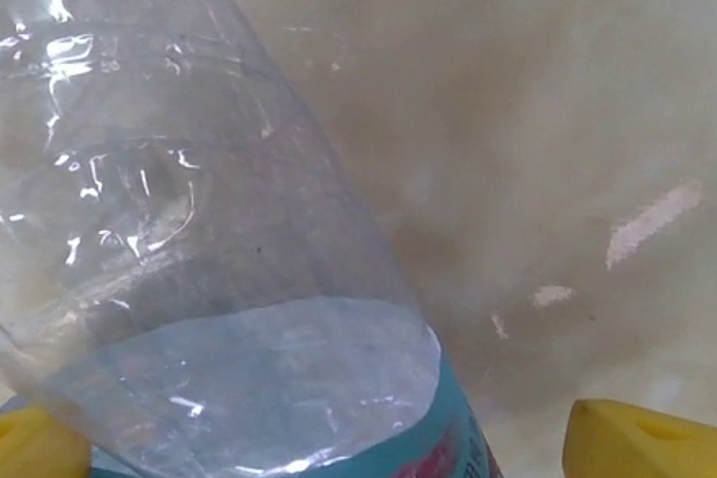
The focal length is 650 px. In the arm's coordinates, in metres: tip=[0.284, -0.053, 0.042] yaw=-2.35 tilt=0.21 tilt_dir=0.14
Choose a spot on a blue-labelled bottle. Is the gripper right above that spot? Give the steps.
Blue-labelled bottle: pixel (164, 221)
Going straight down, the gripper lands at: (327, 431)
Offset right in the picture ≈ -0.030 m
Offset up in the picture ≈ 0.024 m
Picture right, in the arm's axes = (cos(yaw), sin(yaw)) = (cos(-2.35), sin(-2.35)) = (-0.703, -0.711)
Picture up, in the arm's axes = (-sin(yaw), cos(yaw)) = (0.711, -0.703)
Move = offset right · picture right + offset up · picture up = -0.030 · (-0.703, -0.711) + 0.024 · (0.711, -0.703) = (0.038, 0.004) m
Goal = tip + move = (0.284, -0.053) + (0.038, 0.004) = (0.322, -0.049) m
Distance to move = √(0.038² + 0.004²) = 0.038 m
Lined up (within 0.02 m)? 0.038 ≥ 0.02, so no
